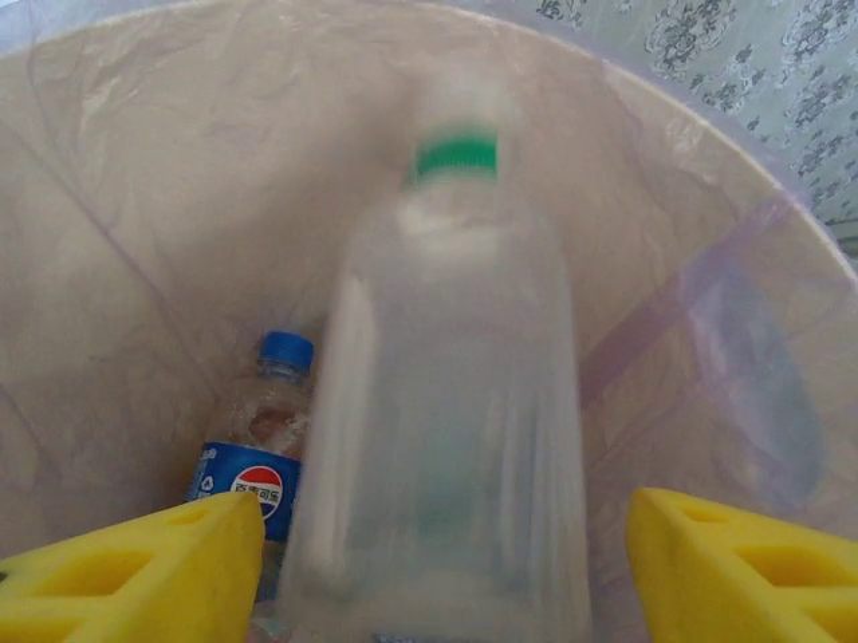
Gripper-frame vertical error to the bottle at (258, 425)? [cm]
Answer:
9.9cm down
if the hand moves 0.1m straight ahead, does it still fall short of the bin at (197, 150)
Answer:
yes
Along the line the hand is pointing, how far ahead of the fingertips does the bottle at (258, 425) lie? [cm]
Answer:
16.0cm
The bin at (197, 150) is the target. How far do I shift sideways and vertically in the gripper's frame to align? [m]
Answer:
0.097m to the left, then 0.044m up
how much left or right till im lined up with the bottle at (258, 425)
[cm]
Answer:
9.8cm to the left
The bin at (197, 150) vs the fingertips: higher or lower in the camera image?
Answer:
higher
